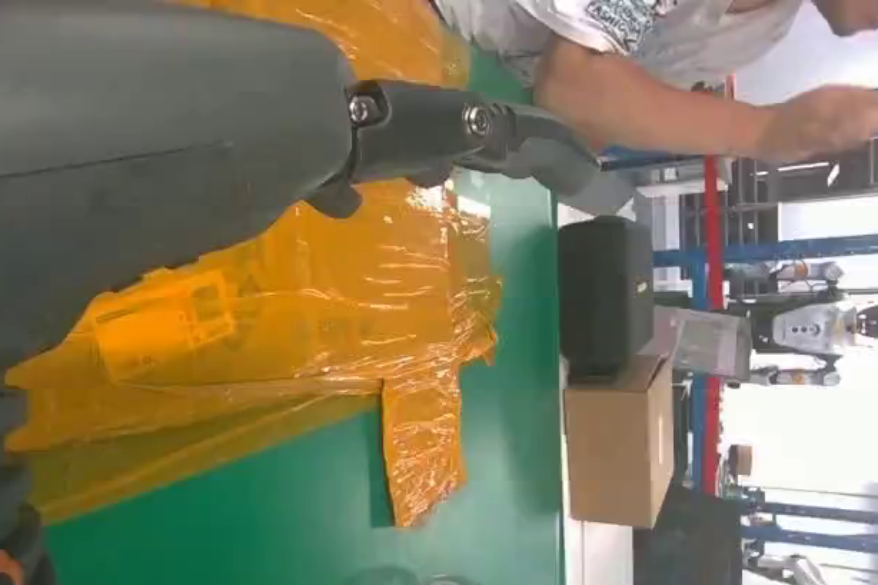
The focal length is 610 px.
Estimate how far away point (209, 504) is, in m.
0.313
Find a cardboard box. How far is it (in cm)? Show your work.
Pixel: (617, 414)
Edge pixels: (619, 379), (619, 524)
Apparent span = 524 - 379 = 145 px
Actual span ~ 21.0 cm
Distance from the camera = focal length * actual span / apparent span = 610 * 21.0 / 145 = 88.3 cm
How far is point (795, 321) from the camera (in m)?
2.860
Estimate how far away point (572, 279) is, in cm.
86.2
